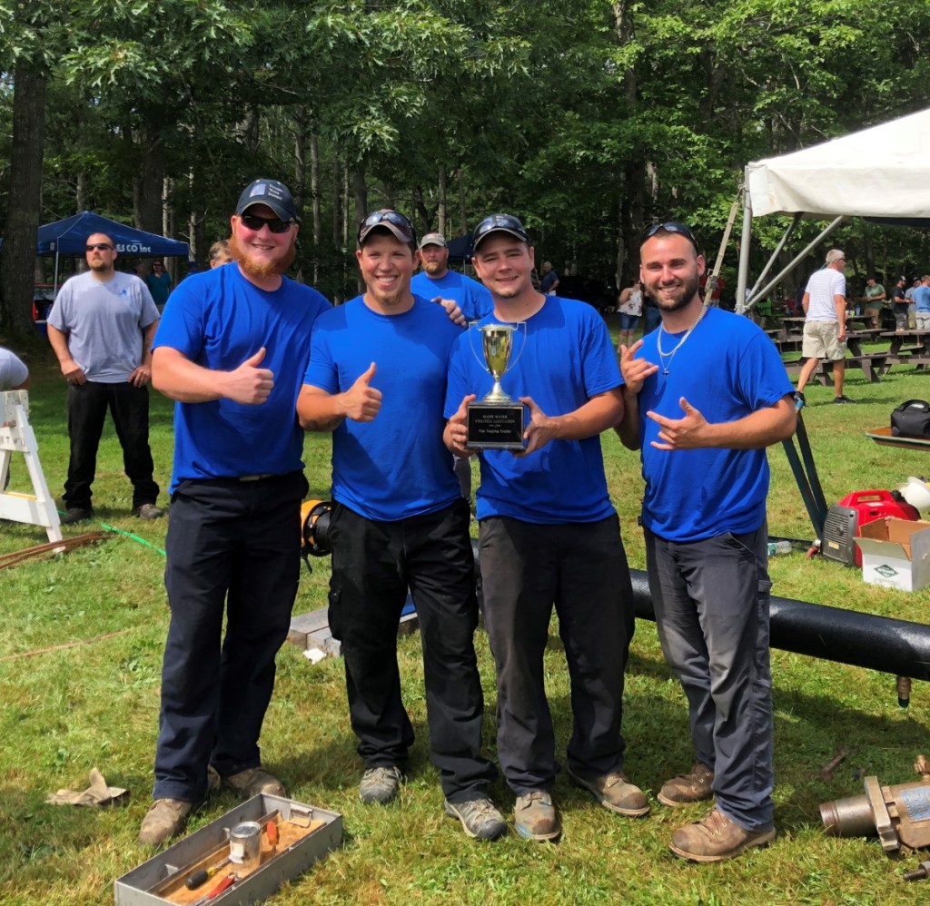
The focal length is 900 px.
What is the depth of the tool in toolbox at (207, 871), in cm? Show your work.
Opposite edges: (186, 886), (228, 858)
Actual size ~ 16.3 cm
Size in pixels = sqrt((228 - 186)**2 + (886 - 858)**2) = 50 px
Distance = focal length * actual size / size in pixels = 900 * 16.3 / 50 = 293.4 cm
